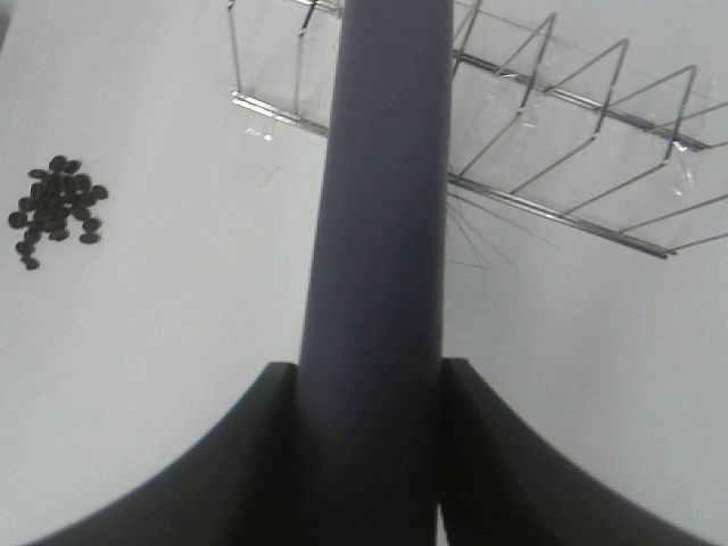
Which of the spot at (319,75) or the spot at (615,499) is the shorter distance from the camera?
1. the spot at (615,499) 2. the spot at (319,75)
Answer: 1
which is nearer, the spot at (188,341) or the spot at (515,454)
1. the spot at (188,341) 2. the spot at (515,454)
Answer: 2
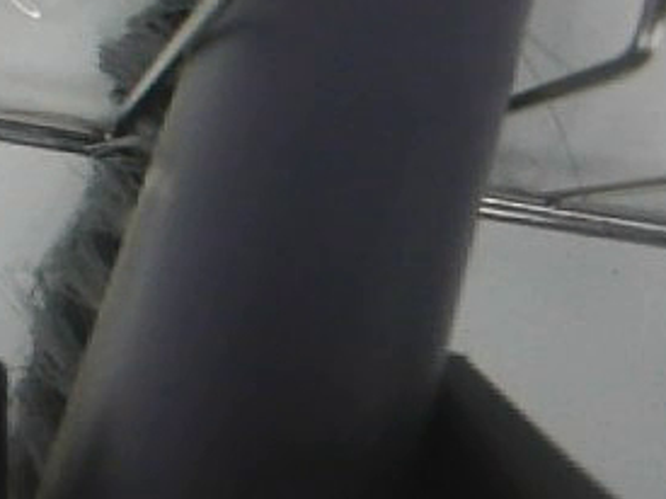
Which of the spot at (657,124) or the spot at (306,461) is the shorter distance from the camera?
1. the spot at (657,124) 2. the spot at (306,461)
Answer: 2
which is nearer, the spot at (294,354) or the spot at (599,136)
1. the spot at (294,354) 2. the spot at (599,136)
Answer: 1
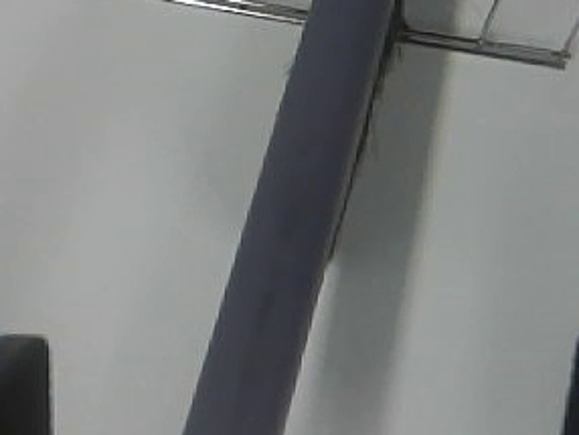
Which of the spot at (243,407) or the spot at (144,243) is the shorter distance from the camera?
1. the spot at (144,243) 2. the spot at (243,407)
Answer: 2
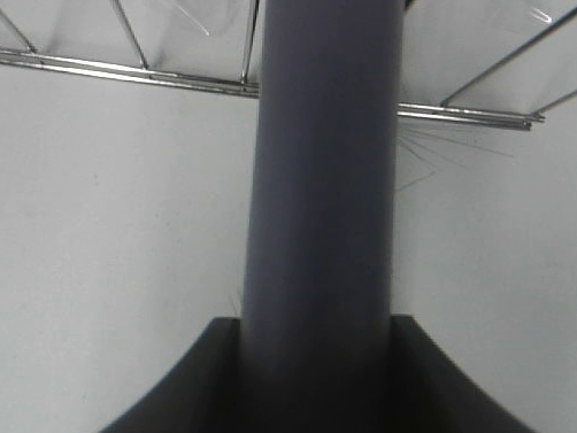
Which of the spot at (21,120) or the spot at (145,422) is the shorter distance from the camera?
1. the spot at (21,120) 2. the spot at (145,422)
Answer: 2
